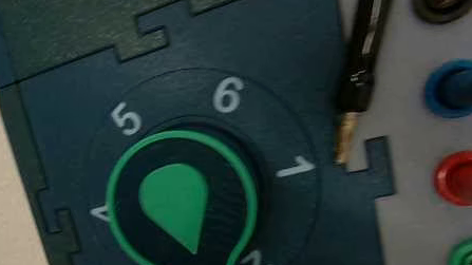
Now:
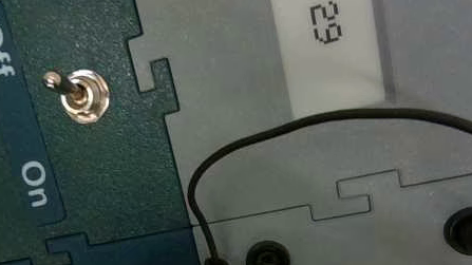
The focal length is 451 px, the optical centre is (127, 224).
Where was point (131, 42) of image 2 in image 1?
out of view
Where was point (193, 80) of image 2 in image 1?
out of view
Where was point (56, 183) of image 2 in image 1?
out of view
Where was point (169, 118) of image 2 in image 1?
out of view
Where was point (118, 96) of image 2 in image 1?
out of view
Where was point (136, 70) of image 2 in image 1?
out of view
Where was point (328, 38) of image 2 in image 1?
out of view
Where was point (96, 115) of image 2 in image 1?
out of view
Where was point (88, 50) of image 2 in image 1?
out of view
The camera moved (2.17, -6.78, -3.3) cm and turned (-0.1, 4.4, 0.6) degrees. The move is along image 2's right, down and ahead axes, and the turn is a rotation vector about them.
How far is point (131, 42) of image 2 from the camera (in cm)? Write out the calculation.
In image 1: out of view, so can't triangulate
Depth ~ 14.0 cm
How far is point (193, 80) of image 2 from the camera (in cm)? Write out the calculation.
In image 1: out of view, so can't triangulate
Depth ~ 13.8 cm
